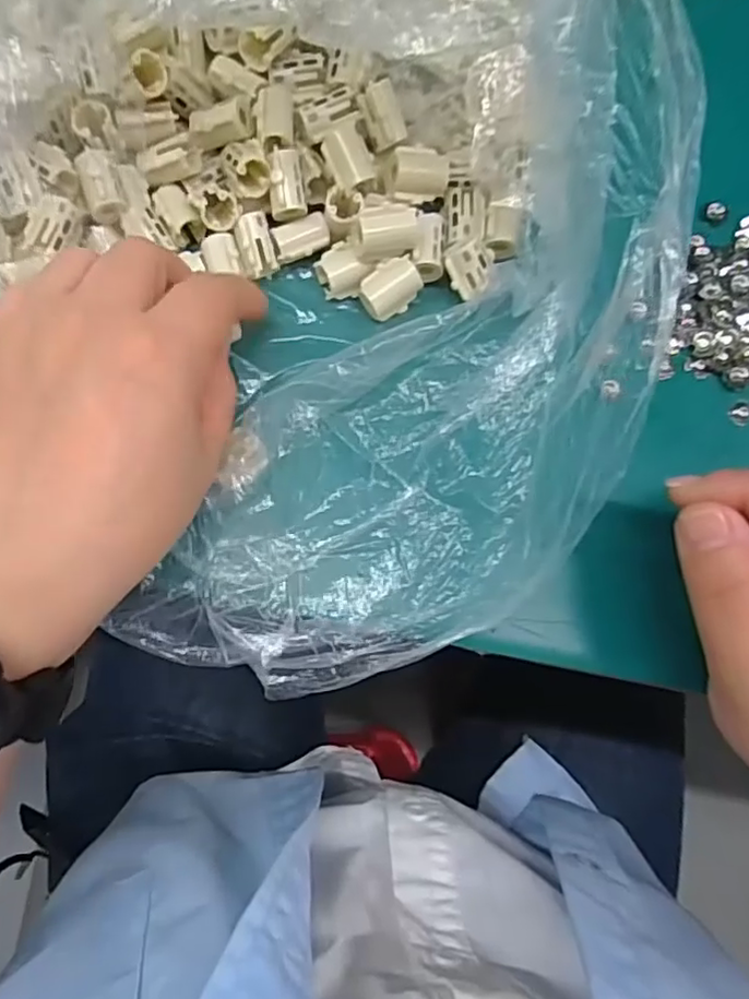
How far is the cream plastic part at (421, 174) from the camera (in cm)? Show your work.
Edge pixels: (385, 173), (449, 173)
Physical size: about 2.4 cm
Apparent size = 449 - 385 = 64 px
Focal length: about 660 px
Distance from the camera = focal length * physical size / apparent size = 660 * 2.4 / 64 = 24.8 cm
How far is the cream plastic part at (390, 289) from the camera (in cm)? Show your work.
Edge pixels: (362, 304), (418, 271)
Physical size: about 2.5 cm
Apparent size = sqrt((418 - 362)^2 + (304 - 271)^2) = 65 px
Distance from the camera = focal length * physical size / apparent size = 660 * 2.5 / 65 = 25.4 cm
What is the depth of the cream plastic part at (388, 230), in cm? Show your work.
Edge pixels: (351, 234), (416, 234)
Physical size: about 2.4 cm
Apparent size = 416 - 351 = 65 px
Distance from the camera = focal length * physical size / apparent size = 660 * 2.4 / 65 = 24.4 cm
